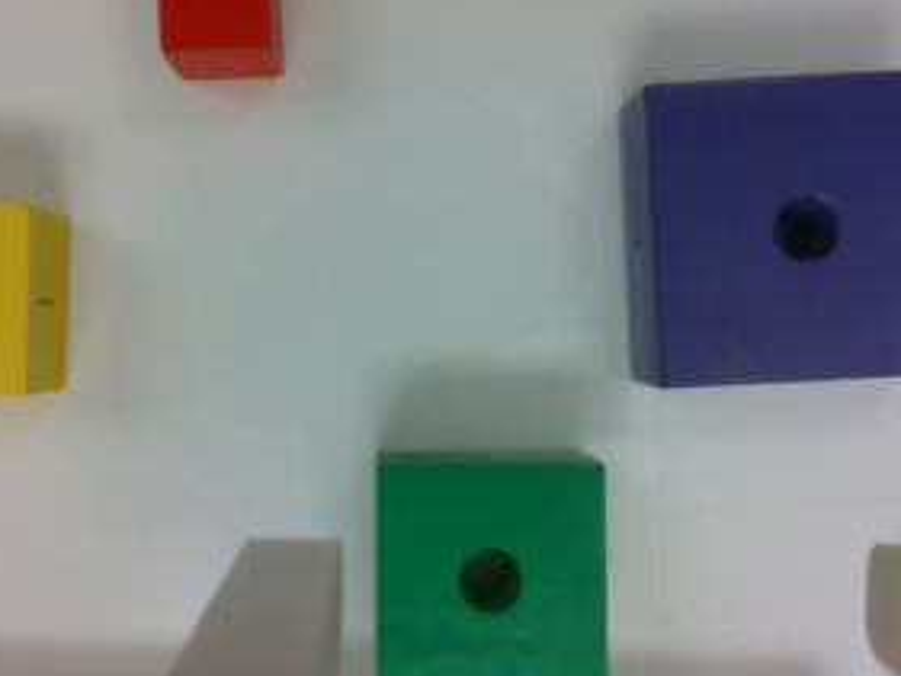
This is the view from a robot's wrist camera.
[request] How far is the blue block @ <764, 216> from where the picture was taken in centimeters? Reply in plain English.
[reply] Somewhere near 24.8cm.
